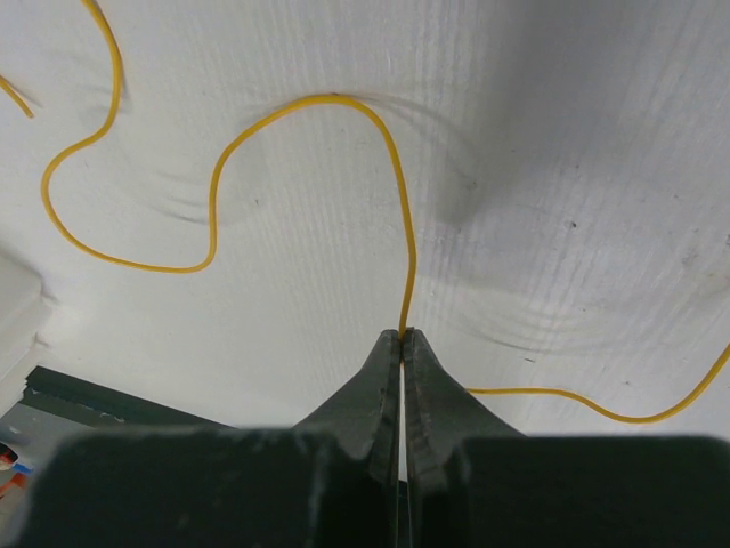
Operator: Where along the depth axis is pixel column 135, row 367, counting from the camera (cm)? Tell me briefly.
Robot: Pixel column 135, row 367 is at a depth of 34.0 centimetres.
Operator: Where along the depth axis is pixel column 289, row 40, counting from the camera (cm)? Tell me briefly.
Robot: Pixel column 289, row 40 is at a depth of 12.3 centimetres.
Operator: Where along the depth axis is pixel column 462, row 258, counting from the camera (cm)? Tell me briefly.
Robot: Pixel column 462, row 258 is at a depth of 15.8 centimetres.
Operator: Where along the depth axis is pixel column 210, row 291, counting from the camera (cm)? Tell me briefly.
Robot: Pixel column 210, row 291 is at a depth of 22.9 centimetres.
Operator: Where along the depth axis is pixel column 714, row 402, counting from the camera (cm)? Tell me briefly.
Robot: Pixel column 714, row 402 is at a depth of 16.7 centimetres.
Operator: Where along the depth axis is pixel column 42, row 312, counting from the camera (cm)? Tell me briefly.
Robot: Pixel column 42, row 312 is at a depth of 29.7 centimetres.
